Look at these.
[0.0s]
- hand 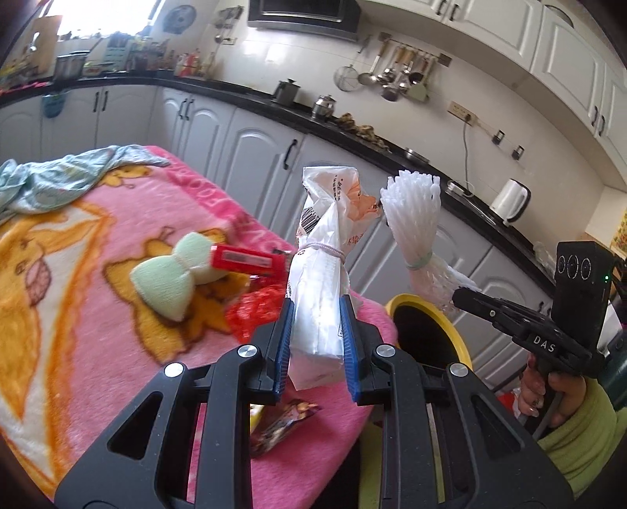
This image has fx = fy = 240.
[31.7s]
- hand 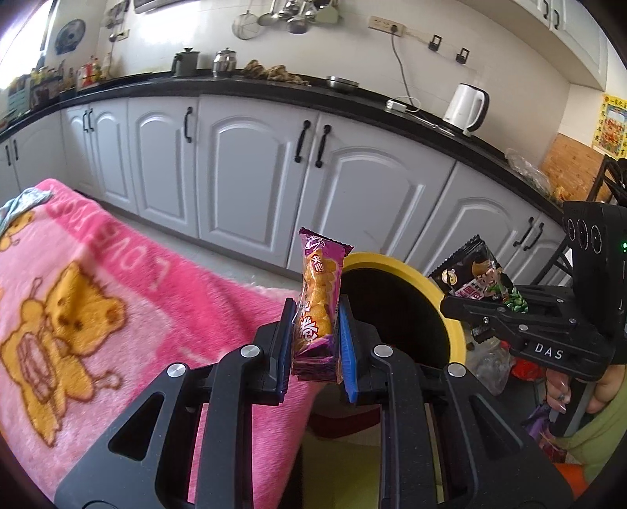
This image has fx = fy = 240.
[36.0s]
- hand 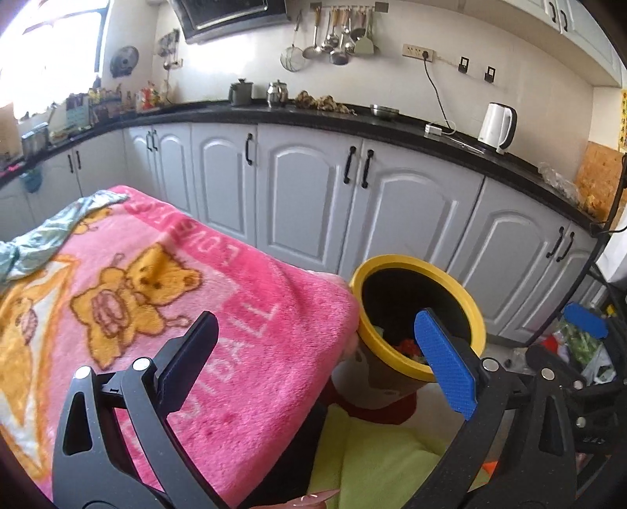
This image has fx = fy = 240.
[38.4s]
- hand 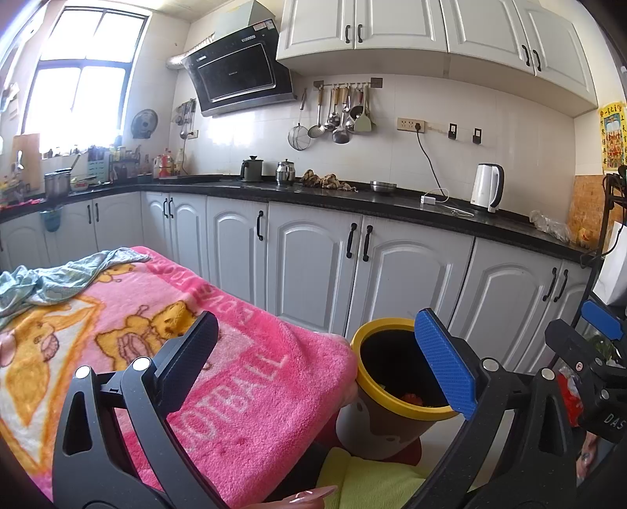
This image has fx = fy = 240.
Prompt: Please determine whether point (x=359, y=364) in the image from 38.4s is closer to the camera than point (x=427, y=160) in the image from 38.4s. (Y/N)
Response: Y.

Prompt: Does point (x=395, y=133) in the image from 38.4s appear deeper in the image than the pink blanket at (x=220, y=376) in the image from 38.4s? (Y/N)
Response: Y.

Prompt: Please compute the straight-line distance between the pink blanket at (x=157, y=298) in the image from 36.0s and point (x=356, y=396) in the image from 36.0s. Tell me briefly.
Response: ~41.6 cm

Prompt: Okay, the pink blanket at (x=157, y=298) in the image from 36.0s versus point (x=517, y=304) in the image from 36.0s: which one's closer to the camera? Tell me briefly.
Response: The pink blanket at (x=157, y=298) in the image from 36.0s sits closer.

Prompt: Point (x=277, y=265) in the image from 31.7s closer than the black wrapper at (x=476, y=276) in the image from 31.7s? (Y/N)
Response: N.

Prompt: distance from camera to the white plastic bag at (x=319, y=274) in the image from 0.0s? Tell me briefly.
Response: I'd estimate 13.4 cm.

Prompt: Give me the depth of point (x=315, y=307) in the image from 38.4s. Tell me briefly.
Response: I'd say 99.2 cm.

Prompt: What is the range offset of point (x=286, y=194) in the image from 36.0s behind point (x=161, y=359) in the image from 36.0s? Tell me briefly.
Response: The gap is 83.0 cm.

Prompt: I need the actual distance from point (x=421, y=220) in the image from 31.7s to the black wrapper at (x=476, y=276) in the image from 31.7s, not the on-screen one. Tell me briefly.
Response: About 59.5 cm, straight-line.

